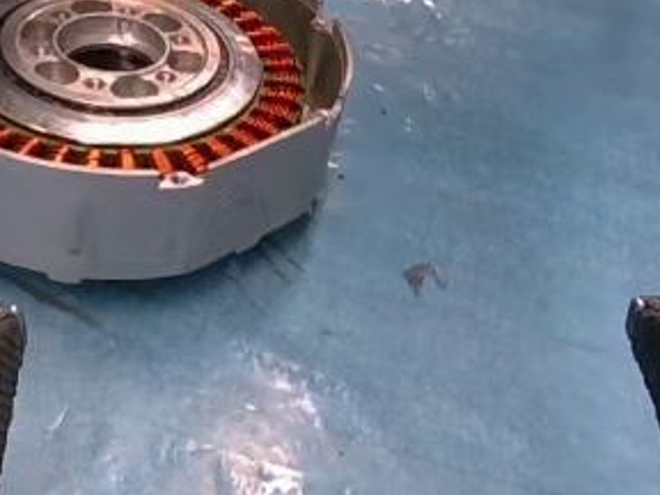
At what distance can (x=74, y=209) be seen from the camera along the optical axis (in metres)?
0.138

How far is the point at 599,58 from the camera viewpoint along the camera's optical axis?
268 mm

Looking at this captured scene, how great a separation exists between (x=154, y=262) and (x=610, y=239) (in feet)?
0.343

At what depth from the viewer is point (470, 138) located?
0.726 feet

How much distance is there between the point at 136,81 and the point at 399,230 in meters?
0.062

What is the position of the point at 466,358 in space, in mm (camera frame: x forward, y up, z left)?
(167, -20, -24)

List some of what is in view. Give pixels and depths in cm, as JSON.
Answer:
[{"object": "silver hub", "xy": [97, 63], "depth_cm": 18.0}]

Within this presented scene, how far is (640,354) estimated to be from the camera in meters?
0.108

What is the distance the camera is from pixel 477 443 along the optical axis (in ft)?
0.501

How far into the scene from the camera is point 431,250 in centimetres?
18.7

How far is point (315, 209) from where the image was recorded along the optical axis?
0.189 m

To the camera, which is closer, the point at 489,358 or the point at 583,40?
the point at 489,358

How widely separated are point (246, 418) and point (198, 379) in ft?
0.036

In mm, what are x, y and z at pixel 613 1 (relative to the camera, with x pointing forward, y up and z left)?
(300, 80, -91)

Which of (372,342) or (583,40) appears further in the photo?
(583,40)

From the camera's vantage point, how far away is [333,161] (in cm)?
20.3

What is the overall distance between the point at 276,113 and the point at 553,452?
7.7 centimetres

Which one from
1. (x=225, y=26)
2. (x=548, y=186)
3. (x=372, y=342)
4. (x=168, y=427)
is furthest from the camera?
(x=548, y=186)
